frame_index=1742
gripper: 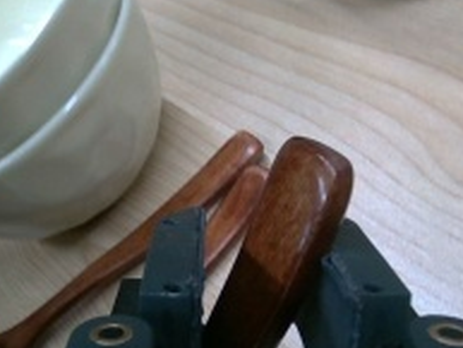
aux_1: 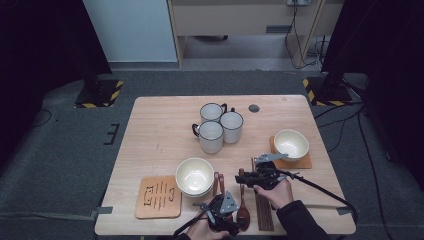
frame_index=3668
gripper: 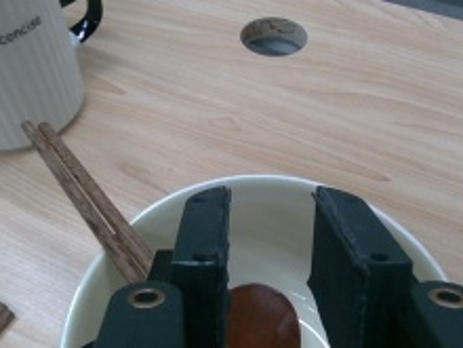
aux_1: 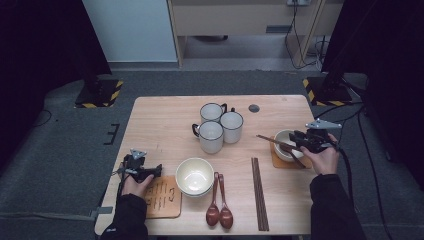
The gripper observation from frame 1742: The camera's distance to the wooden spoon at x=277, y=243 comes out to nine centimetres.
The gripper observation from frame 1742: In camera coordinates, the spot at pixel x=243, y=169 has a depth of nineteen centimetres.
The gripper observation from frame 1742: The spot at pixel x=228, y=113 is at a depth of twenty-two centimetres.
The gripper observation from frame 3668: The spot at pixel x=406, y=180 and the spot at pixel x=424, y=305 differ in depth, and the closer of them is the spot at pixel x=424, y=305.
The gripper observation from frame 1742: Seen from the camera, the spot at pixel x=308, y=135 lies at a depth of twenty centimetres.
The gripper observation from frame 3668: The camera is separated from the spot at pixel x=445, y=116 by twenty-nine centimetres.
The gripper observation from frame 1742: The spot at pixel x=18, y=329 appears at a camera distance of eighteen centimetres.
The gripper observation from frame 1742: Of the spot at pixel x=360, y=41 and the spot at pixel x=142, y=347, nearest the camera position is the spot at pixel x=142, y=347.
